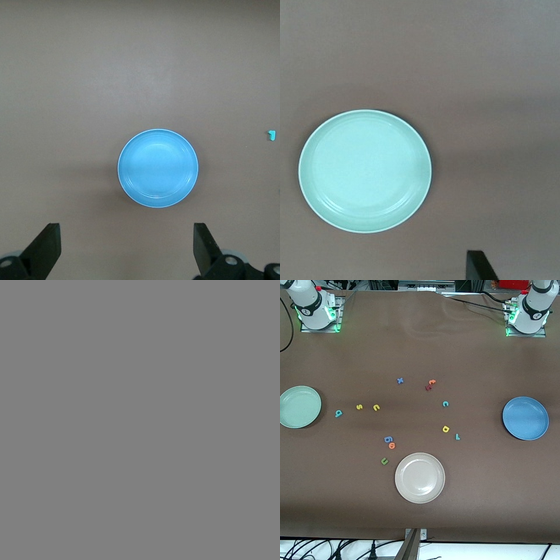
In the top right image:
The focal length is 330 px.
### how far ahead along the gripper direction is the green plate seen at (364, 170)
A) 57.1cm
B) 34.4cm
B

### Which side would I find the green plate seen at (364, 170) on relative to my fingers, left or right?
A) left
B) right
A

